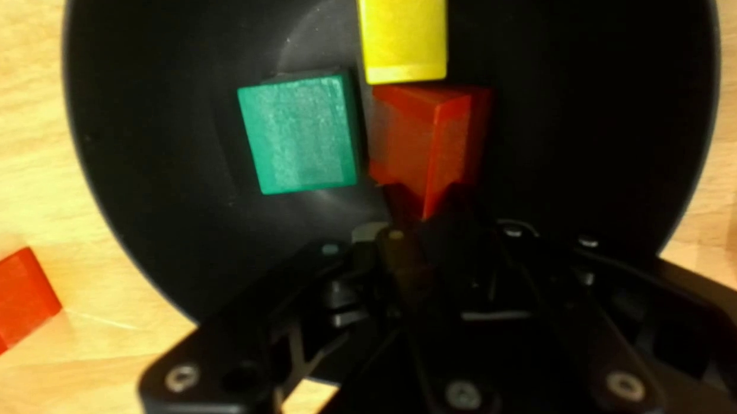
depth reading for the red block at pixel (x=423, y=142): 15cm
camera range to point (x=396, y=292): 9cm
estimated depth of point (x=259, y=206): 19cm
